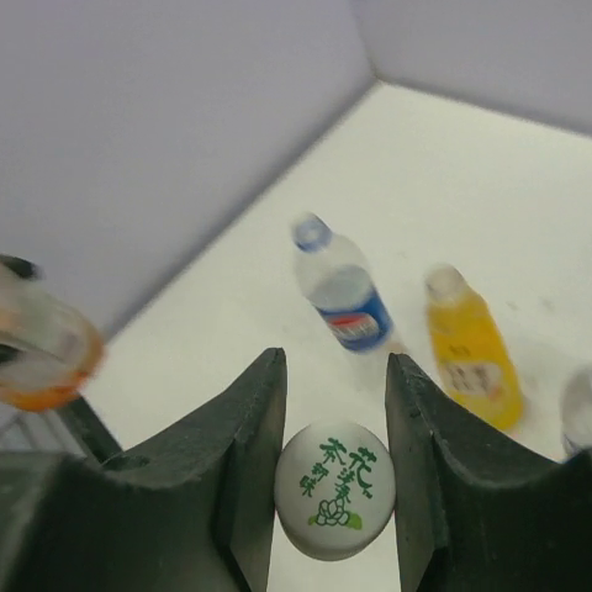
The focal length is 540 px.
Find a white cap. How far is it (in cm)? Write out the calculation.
Position in the image: (333, 480)
Edge pixels: (334, 421), (334, 560)
Size in pixels = 560 - 421 = 139 px
Real size ≈ 3.4 cm
Distance = focal length · real size / size in pixels = 540 · 3.4 / 139 = 13.2 cm
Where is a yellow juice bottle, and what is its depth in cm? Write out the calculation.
Position in the image: (475, 366)
Edge pixels: (437, 362), (500, 336)
Size in pixels = √((500 - 437)² + (362 - 336)²) = 68 px
Real size ≈ 5.4 cm
Distance = focal length · real size / size in pixels = 540 · 5.4 / 68 = 42.9 cm
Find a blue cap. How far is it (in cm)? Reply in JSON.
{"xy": [312, 233], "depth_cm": 44.6}
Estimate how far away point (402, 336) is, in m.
0.63
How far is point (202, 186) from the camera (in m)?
0.79
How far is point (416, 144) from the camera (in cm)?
81.7
